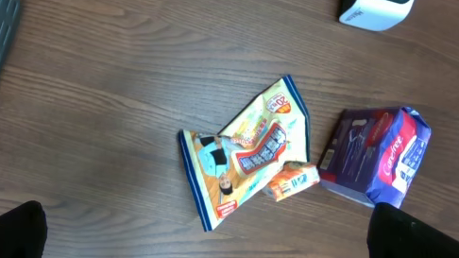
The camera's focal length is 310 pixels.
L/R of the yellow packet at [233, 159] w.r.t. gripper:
right
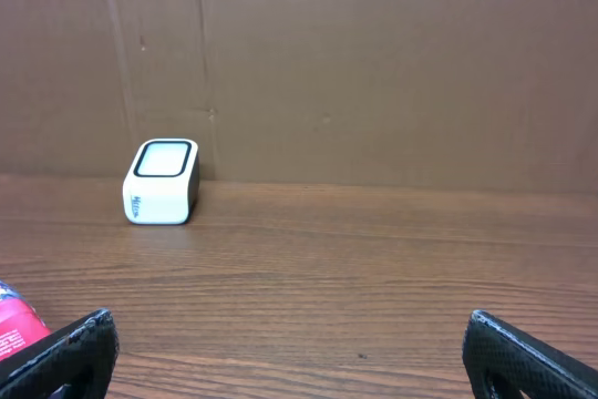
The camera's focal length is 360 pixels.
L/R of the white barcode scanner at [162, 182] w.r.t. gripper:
left
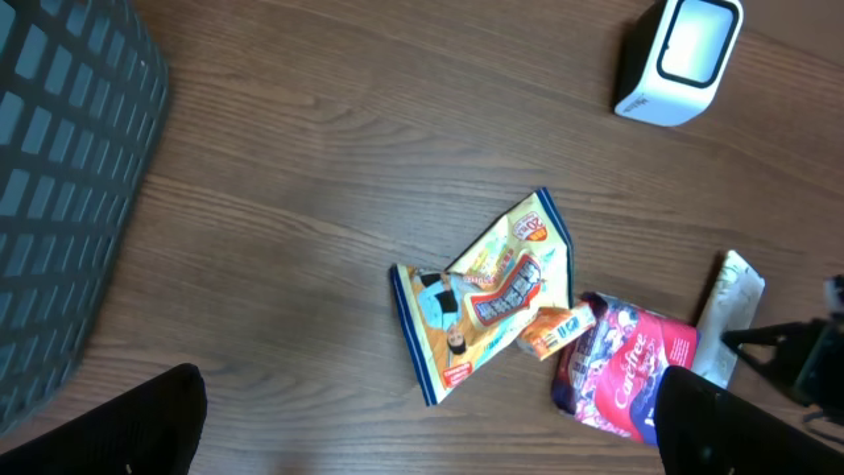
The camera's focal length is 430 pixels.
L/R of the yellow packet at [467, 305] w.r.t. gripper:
right
